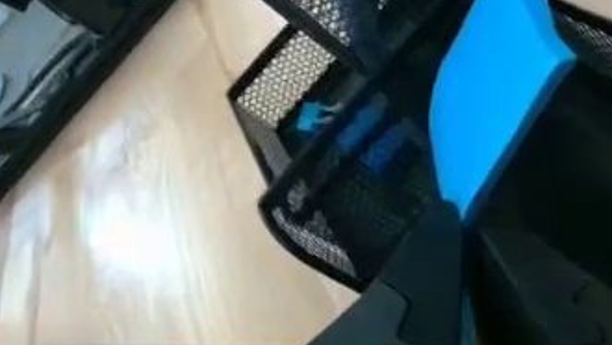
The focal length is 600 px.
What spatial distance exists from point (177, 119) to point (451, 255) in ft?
1.137

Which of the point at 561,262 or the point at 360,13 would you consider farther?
the point at 360,13

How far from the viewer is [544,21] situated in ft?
0.316

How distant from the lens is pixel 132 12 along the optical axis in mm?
539

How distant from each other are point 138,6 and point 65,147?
0.441 feet

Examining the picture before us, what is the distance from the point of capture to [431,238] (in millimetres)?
86

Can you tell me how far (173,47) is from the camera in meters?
0.484

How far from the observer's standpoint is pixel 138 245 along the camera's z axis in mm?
360

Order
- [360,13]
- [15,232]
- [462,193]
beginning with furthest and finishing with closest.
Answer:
[15,232]
[360,13]
[462,193]

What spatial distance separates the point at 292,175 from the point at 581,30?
3.90 inches

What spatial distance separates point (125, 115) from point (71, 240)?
0.336 ft

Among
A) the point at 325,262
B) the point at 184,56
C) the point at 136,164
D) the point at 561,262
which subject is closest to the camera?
the point at 561,262

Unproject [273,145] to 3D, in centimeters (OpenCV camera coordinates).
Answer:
(-1.3, -1.2, 26.4)

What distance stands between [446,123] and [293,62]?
162mm

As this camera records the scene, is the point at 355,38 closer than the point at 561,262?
No

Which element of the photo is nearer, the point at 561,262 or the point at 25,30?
the point at 561,262

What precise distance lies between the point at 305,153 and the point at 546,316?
132mm

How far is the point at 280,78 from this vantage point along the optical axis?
28.3cm

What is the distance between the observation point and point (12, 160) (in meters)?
0.578

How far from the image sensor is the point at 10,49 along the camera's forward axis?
16.890 feet

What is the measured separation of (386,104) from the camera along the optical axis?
0.187 metres

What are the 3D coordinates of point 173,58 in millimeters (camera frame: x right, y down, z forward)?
(-99, -88, 472)

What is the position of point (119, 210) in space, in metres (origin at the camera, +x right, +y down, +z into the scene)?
(-0.114, 0.023, 0.401)
